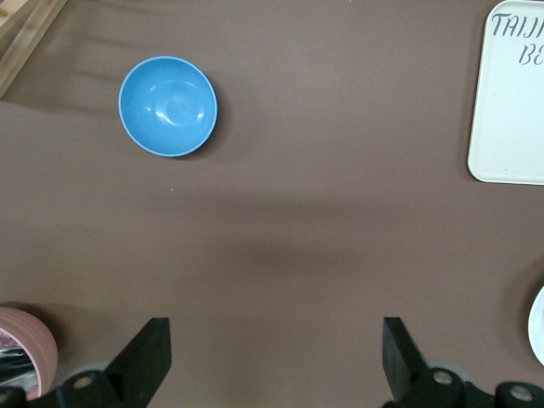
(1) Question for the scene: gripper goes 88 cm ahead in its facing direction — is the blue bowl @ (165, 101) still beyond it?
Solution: No
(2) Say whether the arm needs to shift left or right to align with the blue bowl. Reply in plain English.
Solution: Horizontally, the blue bowl is offset from the gripper to the left.
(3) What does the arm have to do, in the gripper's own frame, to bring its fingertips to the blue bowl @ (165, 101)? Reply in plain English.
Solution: The fingertips will meet the blue bowl @ (165, 101) after a gripper-frame move of 18.7 cm left, 15.8 cm up and 37.5 cm forward.
